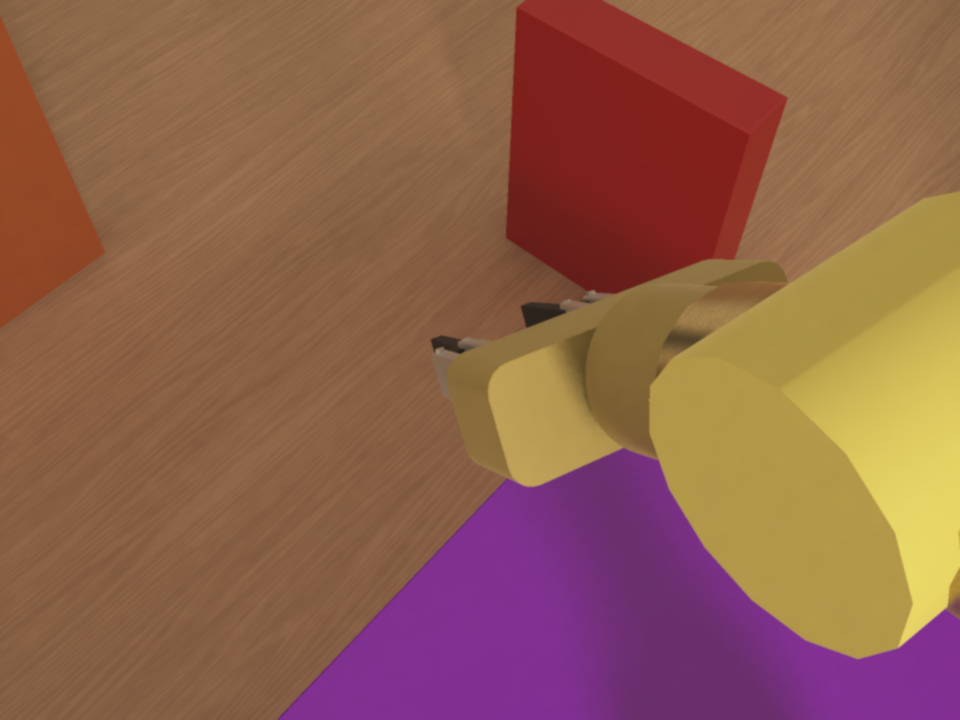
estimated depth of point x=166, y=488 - 1.66 m
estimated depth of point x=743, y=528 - 0.31 m
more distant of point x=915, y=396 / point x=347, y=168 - point x=347, y=168
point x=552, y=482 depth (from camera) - 0.94 m
